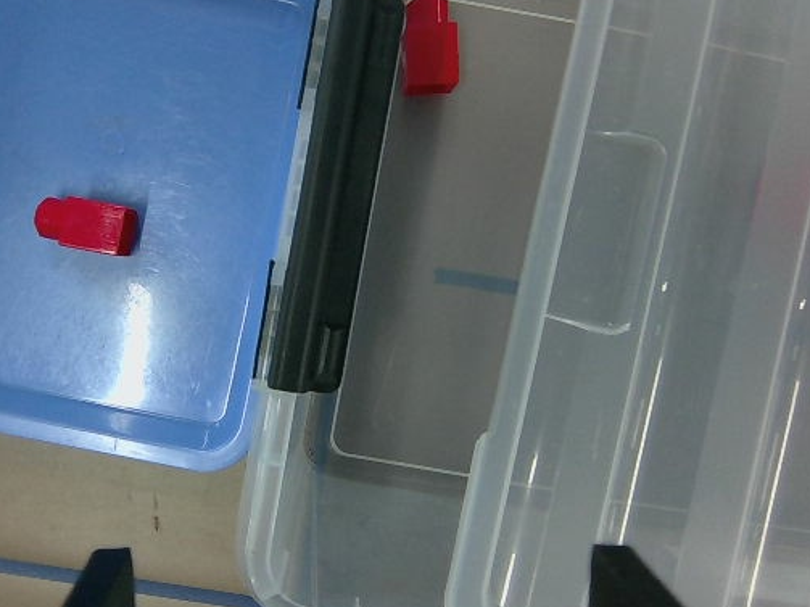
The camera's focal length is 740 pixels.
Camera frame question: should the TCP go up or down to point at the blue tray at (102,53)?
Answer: up
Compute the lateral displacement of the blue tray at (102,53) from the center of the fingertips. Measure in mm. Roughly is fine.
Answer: left 148 millimetres
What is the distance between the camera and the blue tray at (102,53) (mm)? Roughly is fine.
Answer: 488 millimetres
